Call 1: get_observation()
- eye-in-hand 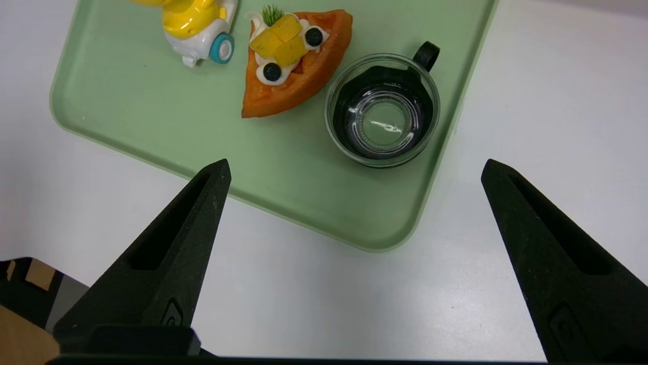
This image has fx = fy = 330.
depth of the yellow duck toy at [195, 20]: 0.259 m
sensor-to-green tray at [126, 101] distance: 0.325 m
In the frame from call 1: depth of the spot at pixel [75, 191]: 0.337 m
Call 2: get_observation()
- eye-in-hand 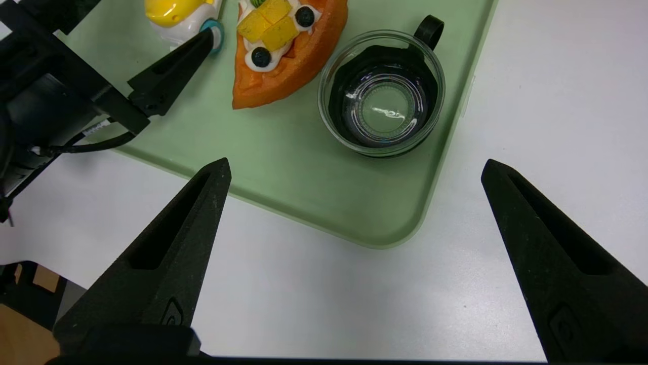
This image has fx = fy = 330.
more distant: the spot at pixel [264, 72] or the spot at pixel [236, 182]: the spot at pixel [236, 182]
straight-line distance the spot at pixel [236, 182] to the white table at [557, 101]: 0.247 m
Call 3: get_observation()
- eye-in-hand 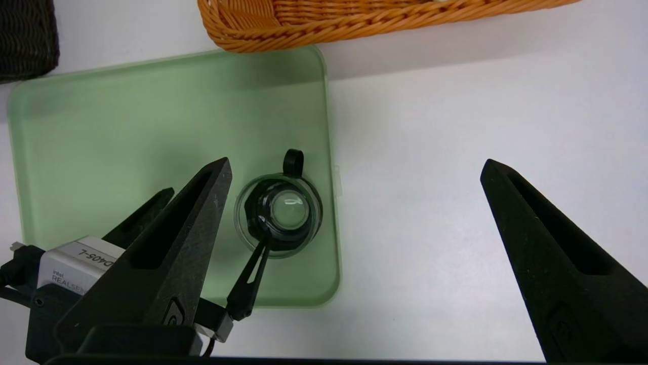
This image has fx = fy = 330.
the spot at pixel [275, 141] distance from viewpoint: 0.342 m
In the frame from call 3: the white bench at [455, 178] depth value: 0.315 m
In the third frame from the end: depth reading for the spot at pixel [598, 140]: 0.237 m
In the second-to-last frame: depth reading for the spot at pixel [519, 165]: 0.227 m
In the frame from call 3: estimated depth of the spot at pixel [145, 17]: 0.365 m
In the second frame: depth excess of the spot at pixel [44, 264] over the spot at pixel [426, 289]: 0.095 m
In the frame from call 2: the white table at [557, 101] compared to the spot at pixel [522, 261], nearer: the spot at pixel [522, 261]
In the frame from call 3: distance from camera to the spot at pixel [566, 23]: 0.293 m
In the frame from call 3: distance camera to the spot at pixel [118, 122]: 0.373 m
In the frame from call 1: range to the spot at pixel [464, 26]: 0.258 m
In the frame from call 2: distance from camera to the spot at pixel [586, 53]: 0.217 m
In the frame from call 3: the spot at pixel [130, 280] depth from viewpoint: 0.069 m
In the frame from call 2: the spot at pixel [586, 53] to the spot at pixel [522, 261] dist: 0.206 m
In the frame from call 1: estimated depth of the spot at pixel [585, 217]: 0.237 m
